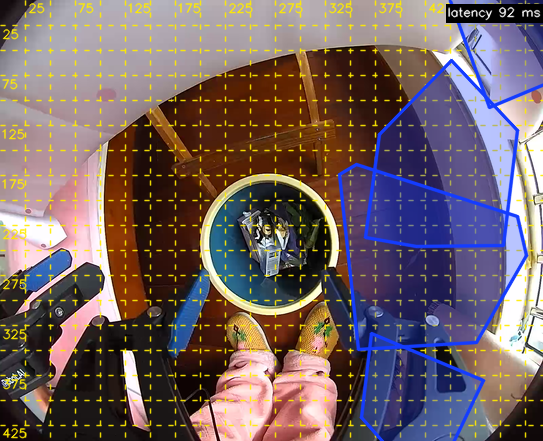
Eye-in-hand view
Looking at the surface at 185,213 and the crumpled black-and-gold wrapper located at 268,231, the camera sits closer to the crumpled black-and-gold wrapper located at 268,231.
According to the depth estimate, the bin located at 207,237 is 0.395 metres from the camera.
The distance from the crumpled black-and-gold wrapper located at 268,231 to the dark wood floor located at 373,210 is 0.349 metres.
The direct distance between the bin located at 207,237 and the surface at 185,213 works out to 0.409 metres.
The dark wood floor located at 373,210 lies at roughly 0.588 metres from the camera.
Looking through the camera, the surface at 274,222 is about 0.489 metres away.
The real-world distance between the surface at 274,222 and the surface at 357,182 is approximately 0.317 metres.
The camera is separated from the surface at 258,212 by 0.502 metres.
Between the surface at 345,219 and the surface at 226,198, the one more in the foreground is the surface at 226,198.
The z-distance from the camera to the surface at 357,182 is 0.606 metres.
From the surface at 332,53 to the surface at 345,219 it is 0.690 metres.
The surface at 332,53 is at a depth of 0.645 metres.
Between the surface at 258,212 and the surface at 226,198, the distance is 0.120 metres.
